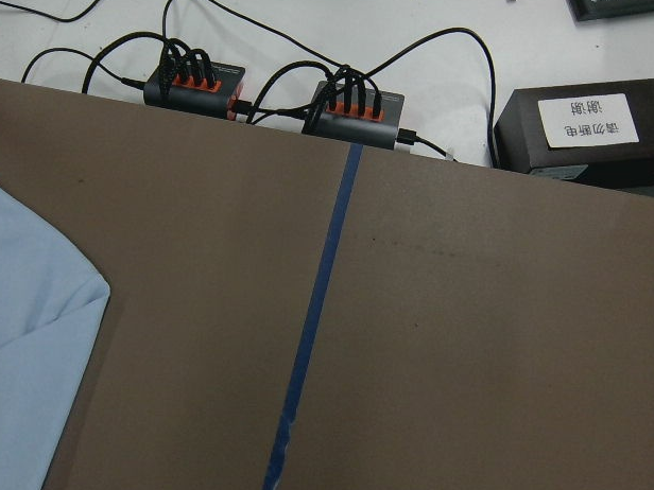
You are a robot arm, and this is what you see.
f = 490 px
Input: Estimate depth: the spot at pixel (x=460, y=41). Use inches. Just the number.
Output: 21.9
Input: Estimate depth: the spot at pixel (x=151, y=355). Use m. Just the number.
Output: 0.364
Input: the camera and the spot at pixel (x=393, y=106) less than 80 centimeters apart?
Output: Yes
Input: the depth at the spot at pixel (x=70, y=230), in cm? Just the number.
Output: 39.6
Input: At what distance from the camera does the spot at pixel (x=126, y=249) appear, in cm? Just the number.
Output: 38.9
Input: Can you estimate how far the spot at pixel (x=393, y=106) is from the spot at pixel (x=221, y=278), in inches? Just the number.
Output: 10.2
